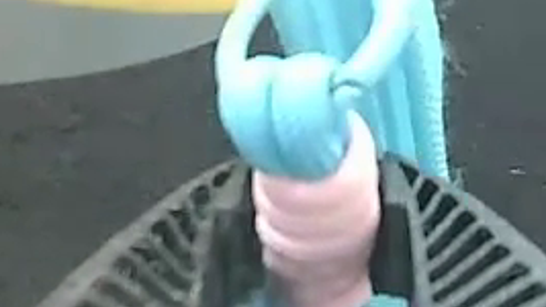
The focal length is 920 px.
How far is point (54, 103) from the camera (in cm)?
31.0
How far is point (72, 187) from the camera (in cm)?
29.0
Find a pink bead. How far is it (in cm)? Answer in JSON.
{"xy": [315, 228], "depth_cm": 11.8}
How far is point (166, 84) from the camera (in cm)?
32.7
